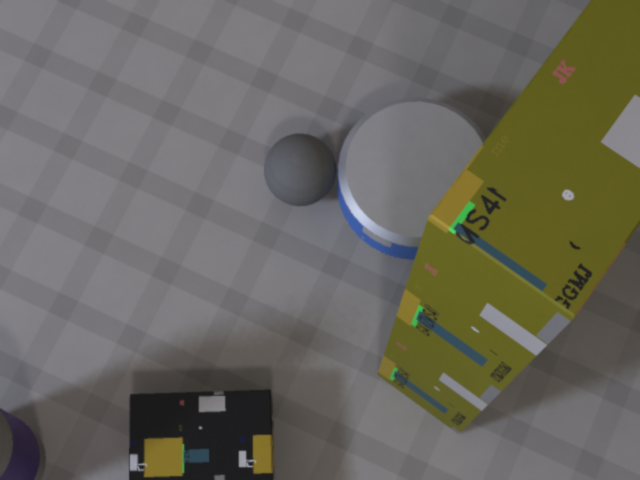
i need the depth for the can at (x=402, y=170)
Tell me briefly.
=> About 65.0 centimetres from the camera.
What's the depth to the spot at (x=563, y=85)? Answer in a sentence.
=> The spot at (x=563, y=85) sits about 38.4 centimetres away.
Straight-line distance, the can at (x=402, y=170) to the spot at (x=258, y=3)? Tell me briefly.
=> Straight line: 14.5 centimetres.
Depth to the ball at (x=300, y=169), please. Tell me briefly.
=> Maybe 64.6 centimetres.
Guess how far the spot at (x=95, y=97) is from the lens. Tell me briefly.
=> Roughly 69.8 centimetres from the viewpoint.
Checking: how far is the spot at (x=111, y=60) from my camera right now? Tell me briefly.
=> Around 70.4 centimetres.
